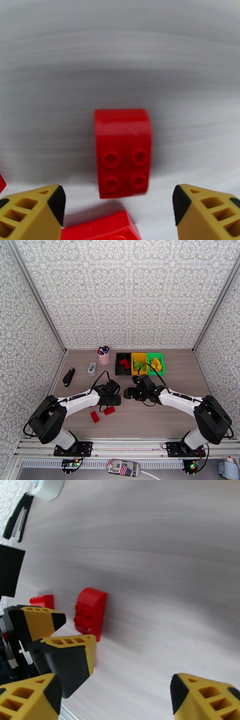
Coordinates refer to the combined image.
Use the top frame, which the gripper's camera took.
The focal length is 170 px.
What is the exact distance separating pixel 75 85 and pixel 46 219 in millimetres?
76

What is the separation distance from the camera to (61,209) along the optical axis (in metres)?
0.083

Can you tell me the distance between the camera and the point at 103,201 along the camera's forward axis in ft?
0.368

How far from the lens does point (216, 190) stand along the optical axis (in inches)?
5.23

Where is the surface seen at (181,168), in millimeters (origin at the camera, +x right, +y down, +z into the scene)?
(48, 37, 118)

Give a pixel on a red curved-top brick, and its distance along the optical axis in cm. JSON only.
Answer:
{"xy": [122, 152], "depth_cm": 8.5}

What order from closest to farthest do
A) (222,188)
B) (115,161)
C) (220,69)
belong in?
(115,161), (220,69), (222,188)

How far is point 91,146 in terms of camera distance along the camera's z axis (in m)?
0.103

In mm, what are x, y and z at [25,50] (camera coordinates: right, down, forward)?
(-59, -44, 85)

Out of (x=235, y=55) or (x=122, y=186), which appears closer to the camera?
(x=122, y=186)

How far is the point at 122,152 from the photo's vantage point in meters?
0.085

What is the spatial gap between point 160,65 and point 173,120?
0.038m

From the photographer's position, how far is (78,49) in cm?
9.1

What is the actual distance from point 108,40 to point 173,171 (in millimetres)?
102

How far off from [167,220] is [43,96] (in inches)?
5.76

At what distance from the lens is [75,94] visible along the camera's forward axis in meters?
0.096

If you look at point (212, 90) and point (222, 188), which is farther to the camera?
point (222, 188)

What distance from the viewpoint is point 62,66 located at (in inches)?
3.59
